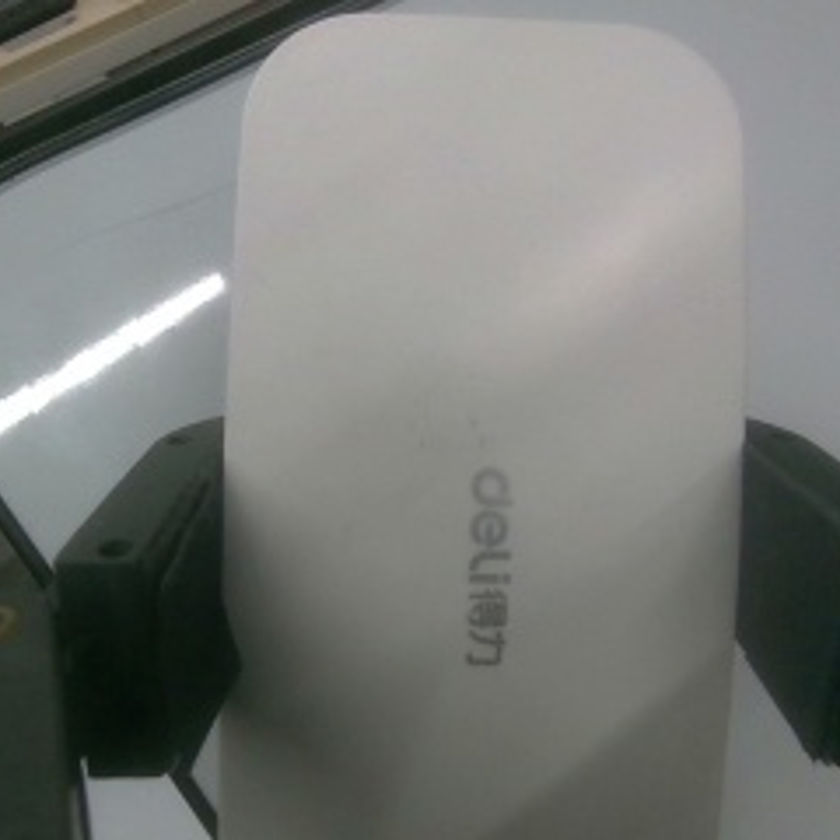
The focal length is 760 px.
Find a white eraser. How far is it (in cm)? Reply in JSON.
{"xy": [484, 439], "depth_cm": 8.2}
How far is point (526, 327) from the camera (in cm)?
8.2
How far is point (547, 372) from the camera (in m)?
0.082
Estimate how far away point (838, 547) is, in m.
0.065
